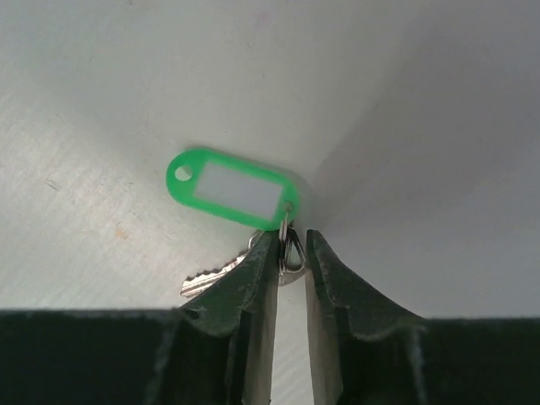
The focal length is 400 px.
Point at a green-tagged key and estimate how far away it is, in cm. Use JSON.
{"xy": [220, 184], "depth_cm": 15.1}
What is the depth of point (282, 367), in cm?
16.9
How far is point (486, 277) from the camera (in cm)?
16.1
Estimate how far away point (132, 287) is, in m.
0.160
